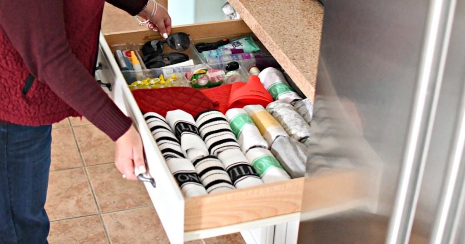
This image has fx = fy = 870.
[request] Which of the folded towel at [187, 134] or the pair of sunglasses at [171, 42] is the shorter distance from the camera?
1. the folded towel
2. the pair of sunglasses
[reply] 1.
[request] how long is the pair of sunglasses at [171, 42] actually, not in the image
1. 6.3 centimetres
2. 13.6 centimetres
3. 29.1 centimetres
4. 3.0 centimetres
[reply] 2.
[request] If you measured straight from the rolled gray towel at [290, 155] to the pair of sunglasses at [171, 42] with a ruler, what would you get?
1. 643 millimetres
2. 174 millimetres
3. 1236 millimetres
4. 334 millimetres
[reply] 1.
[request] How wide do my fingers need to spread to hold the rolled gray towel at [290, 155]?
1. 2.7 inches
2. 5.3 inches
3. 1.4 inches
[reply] 1.
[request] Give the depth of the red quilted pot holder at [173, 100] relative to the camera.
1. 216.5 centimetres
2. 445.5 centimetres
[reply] 1.
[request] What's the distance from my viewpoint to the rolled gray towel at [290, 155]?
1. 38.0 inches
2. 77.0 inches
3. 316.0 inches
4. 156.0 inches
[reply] 2.
